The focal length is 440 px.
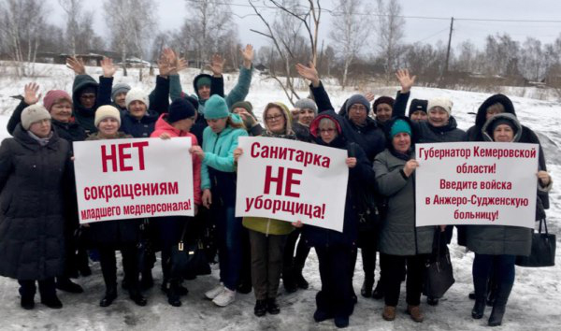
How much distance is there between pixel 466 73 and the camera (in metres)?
33.2

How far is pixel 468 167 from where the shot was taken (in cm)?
428

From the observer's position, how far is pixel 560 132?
1416 centimetres

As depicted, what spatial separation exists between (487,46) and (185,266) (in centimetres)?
8177

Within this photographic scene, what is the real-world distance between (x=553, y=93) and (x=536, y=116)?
36.1ft

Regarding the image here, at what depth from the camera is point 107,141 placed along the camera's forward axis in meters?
4.29

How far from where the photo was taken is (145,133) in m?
4.89

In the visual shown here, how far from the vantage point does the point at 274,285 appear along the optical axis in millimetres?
4445

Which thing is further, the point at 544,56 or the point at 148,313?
the point at 544,56

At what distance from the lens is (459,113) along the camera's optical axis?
17.7m

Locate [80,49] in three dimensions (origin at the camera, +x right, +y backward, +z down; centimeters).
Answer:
(-2745, -5994, -1601)

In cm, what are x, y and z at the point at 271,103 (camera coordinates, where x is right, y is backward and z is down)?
(-9, -442, -63)

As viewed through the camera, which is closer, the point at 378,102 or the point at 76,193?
the point at 76,193

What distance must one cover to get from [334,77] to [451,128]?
3161 centimetres

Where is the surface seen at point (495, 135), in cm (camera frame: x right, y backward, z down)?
(211, -428, -30)

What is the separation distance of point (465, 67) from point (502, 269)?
59.5 meters

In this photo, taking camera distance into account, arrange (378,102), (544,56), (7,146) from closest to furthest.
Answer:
1. (7,146)
2. (378,102)
3. (544,56)

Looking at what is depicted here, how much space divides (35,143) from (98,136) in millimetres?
567

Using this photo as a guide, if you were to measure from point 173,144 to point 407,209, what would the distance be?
240 centimetres

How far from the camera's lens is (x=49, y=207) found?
4.21 meters

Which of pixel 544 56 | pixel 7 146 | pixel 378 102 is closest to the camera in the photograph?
pixel 7 146

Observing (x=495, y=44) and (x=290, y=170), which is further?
(x=495, y=44)

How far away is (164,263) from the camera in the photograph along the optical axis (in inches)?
188
